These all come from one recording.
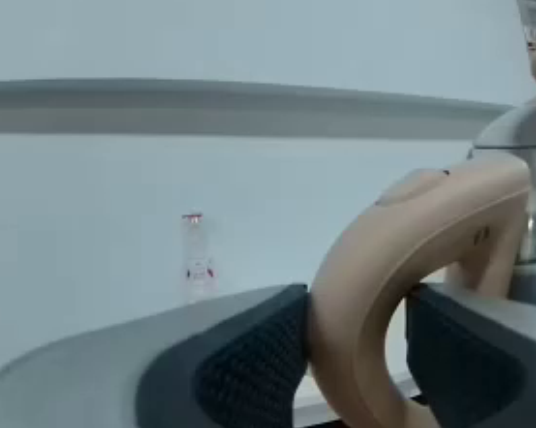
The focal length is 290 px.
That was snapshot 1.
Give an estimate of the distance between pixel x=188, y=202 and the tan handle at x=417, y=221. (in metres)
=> Roughly 1.000 metres.
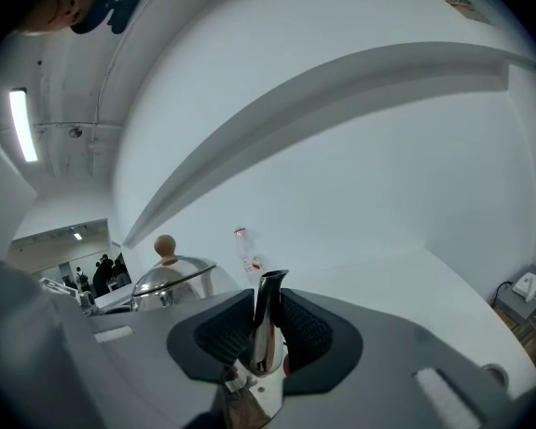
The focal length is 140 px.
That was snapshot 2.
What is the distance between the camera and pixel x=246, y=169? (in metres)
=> Roughly 0.635 metres.
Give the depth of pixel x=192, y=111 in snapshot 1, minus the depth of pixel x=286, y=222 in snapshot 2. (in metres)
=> 0.425 metres.
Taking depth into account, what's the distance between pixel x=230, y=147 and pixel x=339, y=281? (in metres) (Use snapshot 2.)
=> Roughly 0.786 metres.
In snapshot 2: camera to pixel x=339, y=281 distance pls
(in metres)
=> Roughly 0.488 metres.
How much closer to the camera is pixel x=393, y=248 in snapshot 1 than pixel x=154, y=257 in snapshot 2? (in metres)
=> 1.325 metres.
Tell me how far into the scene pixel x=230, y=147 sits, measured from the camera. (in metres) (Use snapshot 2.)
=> Roughly 0.662 metres.
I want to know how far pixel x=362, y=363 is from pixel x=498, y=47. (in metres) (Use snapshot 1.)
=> Roughly 1.463 metres.
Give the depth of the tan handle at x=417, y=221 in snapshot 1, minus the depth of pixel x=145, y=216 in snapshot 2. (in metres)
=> -1.054 metres.
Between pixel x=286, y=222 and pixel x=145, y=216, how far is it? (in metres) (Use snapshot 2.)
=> Roughly 1.407 metres.
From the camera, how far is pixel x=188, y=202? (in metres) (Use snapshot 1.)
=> Roughly 1.039 metres.
